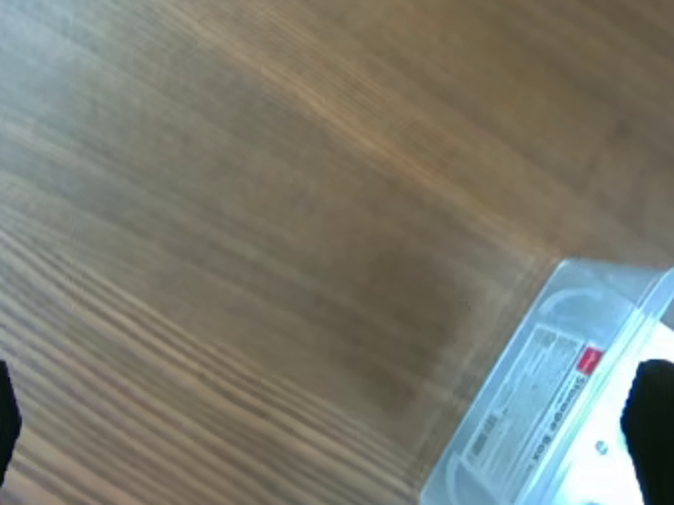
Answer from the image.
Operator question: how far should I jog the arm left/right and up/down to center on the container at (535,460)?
87 millimeters to the right / 157 millimeters down
